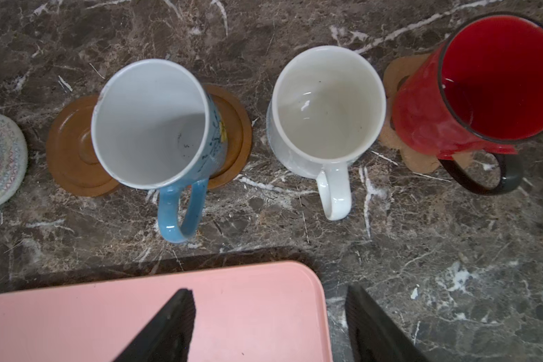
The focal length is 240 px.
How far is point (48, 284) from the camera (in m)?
0.266
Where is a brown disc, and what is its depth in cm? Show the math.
Position in the image: (232, 111)
Edge pixels: (227, 90), (230, 180)
Apparent span = sqrt((230 - 227)^2 + (180 - 90)^2) = 90 px
Actual span ≈ 9.3 cm
Distance from the camera = focal length * actual span / apparent span = 240 * 9.3 / 90 = 24.8 cm
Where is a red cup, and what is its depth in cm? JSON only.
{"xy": [487, 93], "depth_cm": 21.4}
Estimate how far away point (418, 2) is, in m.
0.265
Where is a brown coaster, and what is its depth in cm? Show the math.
Position in the image: (77, 170)
Edge pixels: (66, 106), (88, 196)
Apparent span = sqrt((88 - 66)^2 + (196 - 106)^2) = 93 px
Actual span ≈ 10.2 cm
Distance from the camera = focal length * actual span / apparent span = 240 * 10.2 / 93 = 26.3 cm
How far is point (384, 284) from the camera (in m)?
0.243
